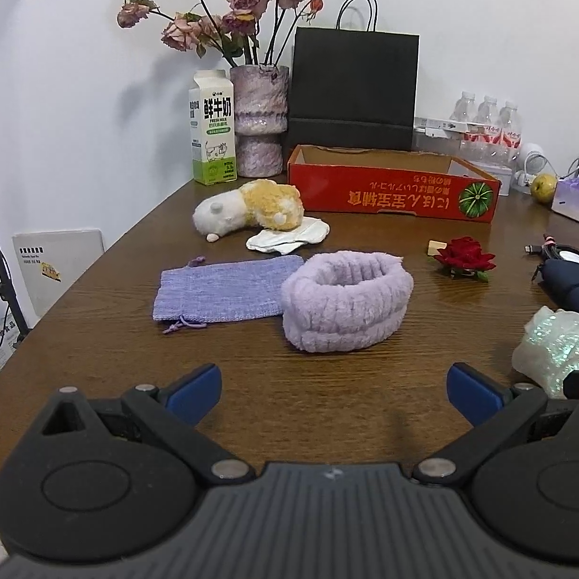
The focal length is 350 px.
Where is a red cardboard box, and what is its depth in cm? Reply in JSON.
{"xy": [332, 180], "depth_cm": 48.7}
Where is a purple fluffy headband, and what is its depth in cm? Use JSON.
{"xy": [342, 302], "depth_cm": 21.3}
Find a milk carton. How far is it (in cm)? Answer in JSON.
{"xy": [211, 101], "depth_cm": 58.0}
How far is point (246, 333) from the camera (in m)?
0.257
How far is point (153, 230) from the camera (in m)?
0.434
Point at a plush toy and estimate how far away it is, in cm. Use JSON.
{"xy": [264, 203], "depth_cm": 39.5}
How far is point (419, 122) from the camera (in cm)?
69.2
